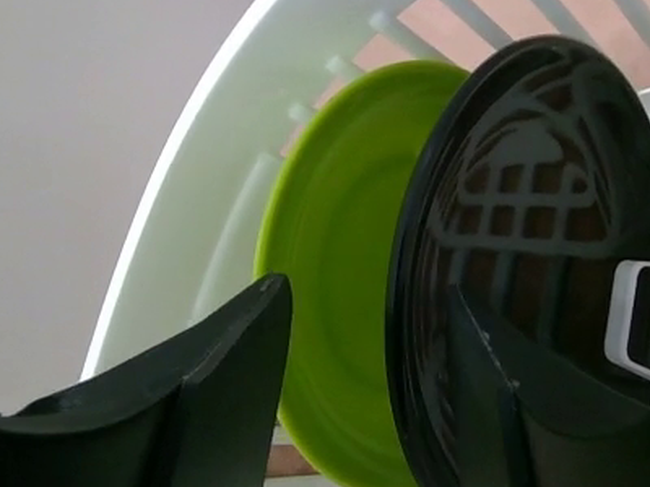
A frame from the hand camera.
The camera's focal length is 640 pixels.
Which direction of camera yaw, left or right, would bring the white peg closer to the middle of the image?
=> Right.
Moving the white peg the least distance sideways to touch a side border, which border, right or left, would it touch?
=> Right.
